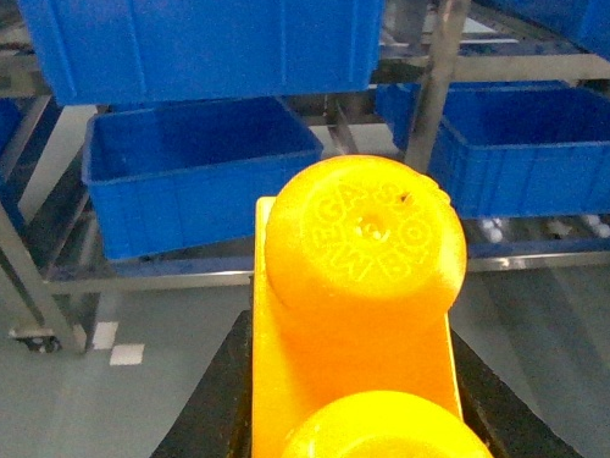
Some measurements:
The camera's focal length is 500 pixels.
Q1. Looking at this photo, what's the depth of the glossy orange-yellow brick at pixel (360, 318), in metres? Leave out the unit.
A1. 0.067

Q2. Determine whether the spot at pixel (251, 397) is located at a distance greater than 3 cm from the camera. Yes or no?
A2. Yes.

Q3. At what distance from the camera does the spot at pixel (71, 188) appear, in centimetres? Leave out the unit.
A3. 111.8

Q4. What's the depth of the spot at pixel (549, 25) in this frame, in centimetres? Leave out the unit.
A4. 71.5

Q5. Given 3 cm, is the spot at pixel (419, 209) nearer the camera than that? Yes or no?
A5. No.

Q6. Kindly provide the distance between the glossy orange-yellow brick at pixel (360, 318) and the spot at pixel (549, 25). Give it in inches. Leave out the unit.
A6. 31.4

